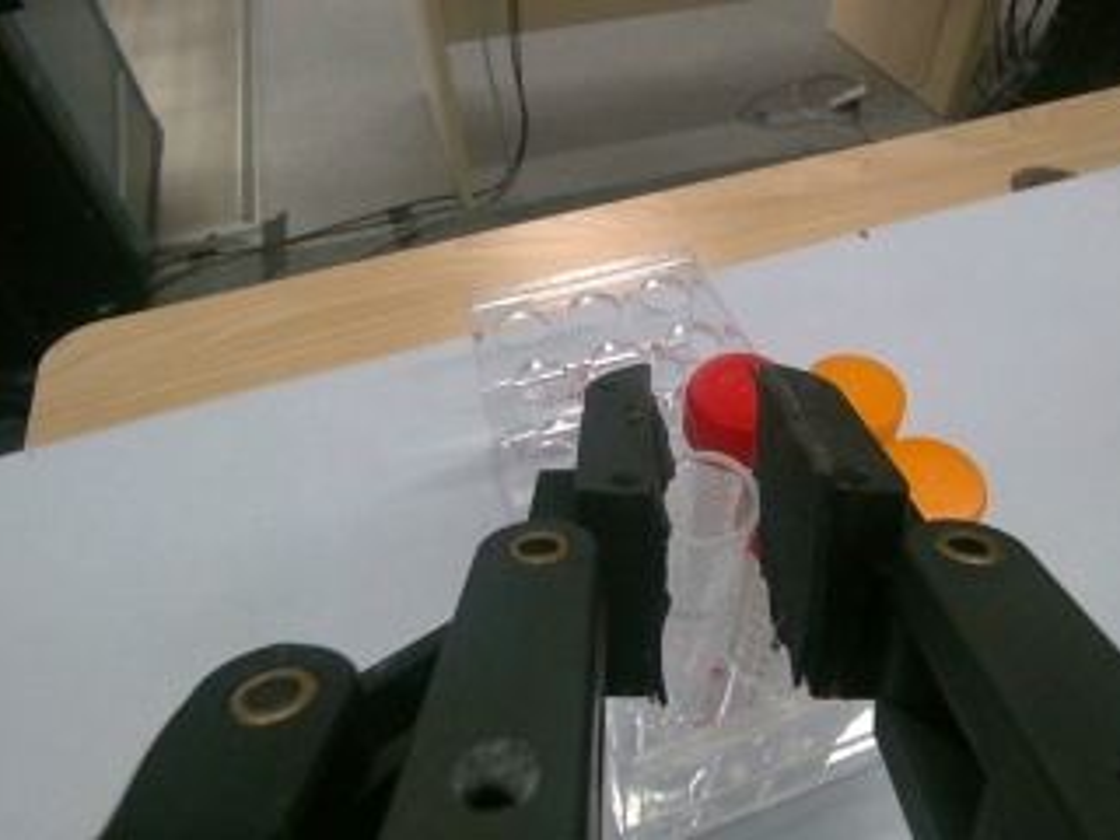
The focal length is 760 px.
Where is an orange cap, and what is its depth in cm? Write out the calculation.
Location: (866, 379)
Endpoints: (835, 354), (899, 418)
Size in the image = sqrt((899 - 835)**2 + (418 - 354)**2) = 91 px
Actual size ~ 1.9 cm
Depth = focal length * actual size / size in the image = 760 * 1.9 / 91 = 15.9 cm
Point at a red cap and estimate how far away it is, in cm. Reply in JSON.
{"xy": [722, 383], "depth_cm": 13.2}
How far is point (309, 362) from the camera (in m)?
0.36
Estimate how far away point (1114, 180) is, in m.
0.41
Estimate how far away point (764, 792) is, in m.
0.21
